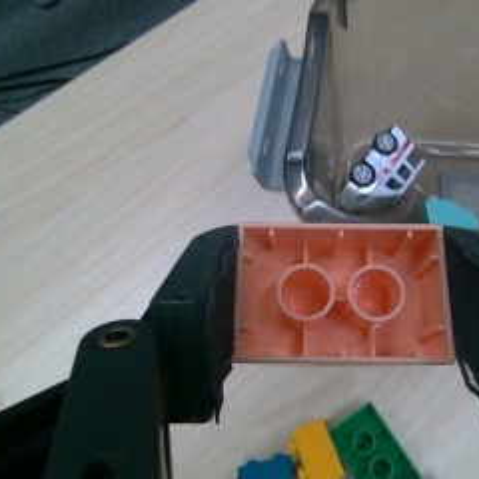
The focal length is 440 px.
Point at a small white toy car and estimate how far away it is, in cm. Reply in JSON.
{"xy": [382, 178], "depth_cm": 28.6}
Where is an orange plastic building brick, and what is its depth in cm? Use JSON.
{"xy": [316, 460], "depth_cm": 23.2}
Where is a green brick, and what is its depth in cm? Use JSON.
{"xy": [372, 454], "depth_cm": 24.1}
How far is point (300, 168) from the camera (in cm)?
19.0
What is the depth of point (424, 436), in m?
0.261
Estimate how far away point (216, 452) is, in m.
0.265
